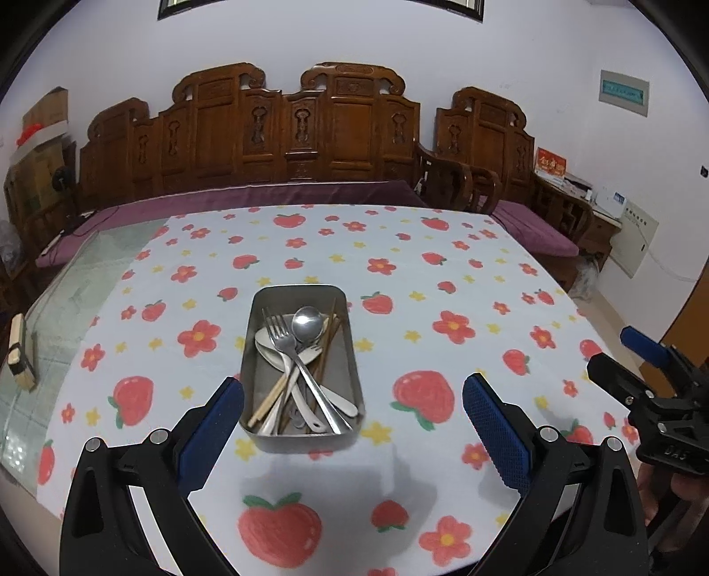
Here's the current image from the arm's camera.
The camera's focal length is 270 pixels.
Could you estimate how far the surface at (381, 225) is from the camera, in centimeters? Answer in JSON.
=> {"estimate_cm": 65.0}
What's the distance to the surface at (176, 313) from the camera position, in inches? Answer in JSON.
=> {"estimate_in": 14.8}
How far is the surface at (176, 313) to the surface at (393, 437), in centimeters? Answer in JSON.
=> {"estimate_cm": 37.1}
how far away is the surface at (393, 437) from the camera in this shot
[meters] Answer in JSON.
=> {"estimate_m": 0.269}
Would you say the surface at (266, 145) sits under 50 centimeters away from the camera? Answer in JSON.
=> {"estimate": false}
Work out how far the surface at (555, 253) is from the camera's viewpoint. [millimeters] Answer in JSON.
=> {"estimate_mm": 968}
